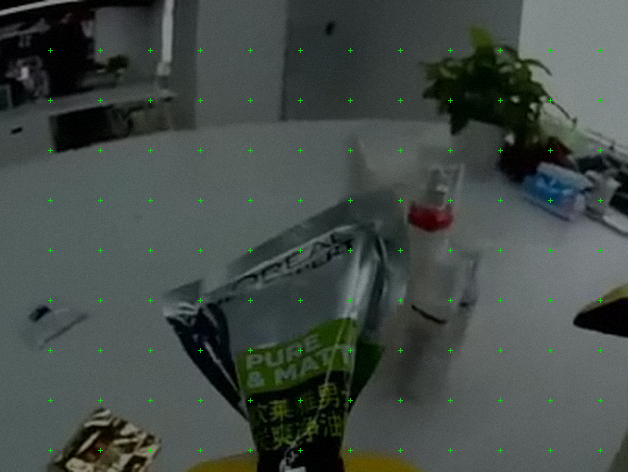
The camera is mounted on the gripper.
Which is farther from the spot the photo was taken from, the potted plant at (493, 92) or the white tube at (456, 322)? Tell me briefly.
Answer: The potted plant, by depth.
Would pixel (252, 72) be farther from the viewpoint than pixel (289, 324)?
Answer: yes
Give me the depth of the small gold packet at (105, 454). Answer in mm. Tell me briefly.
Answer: 196 millimetres or so.
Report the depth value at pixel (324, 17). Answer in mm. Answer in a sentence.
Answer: Its depth is about 2942 millimetres.
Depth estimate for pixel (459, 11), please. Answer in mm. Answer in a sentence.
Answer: The camera is 2131 millimetres from pixel (459, 11).
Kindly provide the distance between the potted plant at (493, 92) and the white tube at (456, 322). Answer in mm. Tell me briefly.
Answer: Roughly 764 millimetres.
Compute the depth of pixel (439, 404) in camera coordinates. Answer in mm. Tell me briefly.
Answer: Roughly 267 millimetres.
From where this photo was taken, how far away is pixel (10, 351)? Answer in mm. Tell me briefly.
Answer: 258 millimetres from the camera.
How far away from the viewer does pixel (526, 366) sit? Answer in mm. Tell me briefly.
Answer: 310 millimetres or so.
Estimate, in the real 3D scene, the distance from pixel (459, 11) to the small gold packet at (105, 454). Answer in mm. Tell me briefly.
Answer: approx 2765 millimetres
